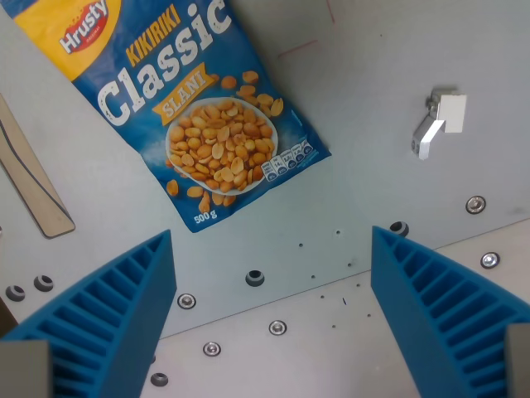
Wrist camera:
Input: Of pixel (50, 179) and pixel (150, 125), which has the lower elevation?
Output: pixel (50, 179)
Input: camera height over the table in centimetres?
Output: 41.3 centimetres
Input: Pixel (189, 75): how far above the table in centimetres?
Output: 3.7 centimetres
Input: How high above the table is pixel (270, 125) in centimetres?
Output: 2.9 centimetres
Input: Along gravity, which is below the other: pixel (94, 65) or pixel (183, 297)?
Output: pixel (183, 297)
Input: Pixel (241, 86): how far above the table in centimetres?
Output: 3.9 centimetres
